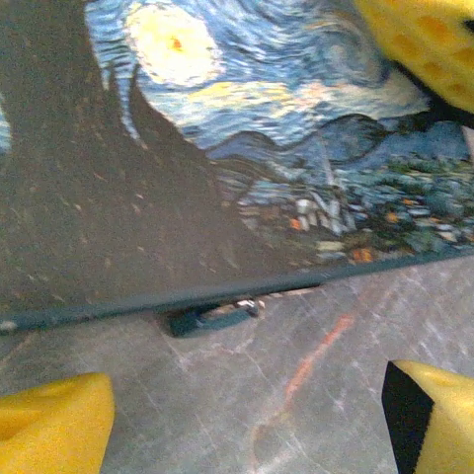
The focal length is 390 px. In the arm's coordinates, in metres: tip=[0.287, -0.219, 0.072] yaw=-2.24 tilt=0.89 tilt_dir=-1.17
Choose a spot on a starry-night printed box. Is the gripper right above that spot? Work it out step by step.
Starry-night printed box: at (160, 153)
Going straight down, the gripper lands at: (165, 373)
Error right in the picture ≈ -0.029 m
Error up in the picture ≈ 0.048 m
Picture right, in the arm's axes = (cos(yaw), sin(yaw)) = (cos(-2.24), sin(-2.24)) = (-0.620, -0.784)
Picture up, in the arm's axes = (-sin(yaw), cos(yaw)) = (0.784, -0.620)
Move = error right × picture right + error up × picture up = -0.029 × (-0.620, -0.784) + 0.048 × (0.784, -0.620) = (0.056, -0.007) m
Target = tip + move = (0.287, -0.219) + (0.056, -0.007) = (0.343, -0.226) m
Distance to move = √(0.056² + (-0.007)²) = 0.056 m
Lined up (within 0.02 m)? 0.056 ≥ 0.02, so no
